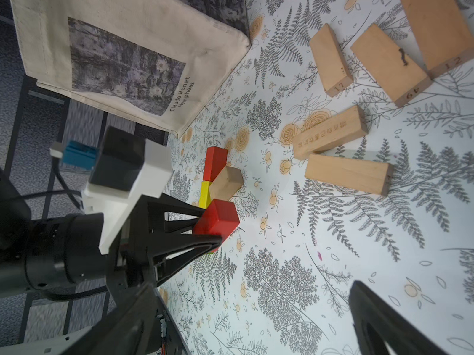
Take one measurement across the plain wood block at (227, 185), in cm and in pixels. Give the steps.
True span ≈ 4.0 cm
Endpoints: (217, 176), (235, 193)
Span in pixels = √((235 - 217)² + (193 - 176)²) = 25 px
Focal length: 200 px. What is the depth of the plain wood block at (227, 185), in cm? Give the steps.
Depth = focal length × true span / span in pixels = 200 × 4.0 / 25 = 32.0 cm
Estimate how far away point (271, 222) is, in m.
0.262
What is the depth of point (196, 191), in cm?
46.1
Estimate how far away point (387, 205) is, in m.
0.164
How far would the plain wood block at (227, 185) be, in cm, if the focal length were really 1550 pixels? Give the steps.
Depth = focal length × true span / span in pixels = 1550 × 4.0 / 25 = 248.0 cm
